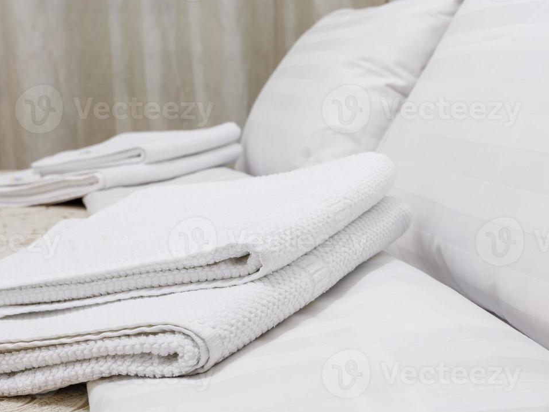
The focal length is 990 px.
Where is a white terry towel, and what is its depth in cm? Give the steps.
Pixel: (140, 149)
Edges: (32, 168), (241, 132)
Size in the image = √((241 − 32)² + (168 − 132)²) = 212 px
Actual size ≈ 28.0 cm
Distance from the camera = focal length × actual size / size in the image = 990 × 28.0 / 212 = 130.8 cm
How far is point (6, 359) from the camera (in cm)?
68.1
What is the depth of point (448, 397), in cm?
63.1
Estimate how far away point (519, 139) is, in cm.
77.8
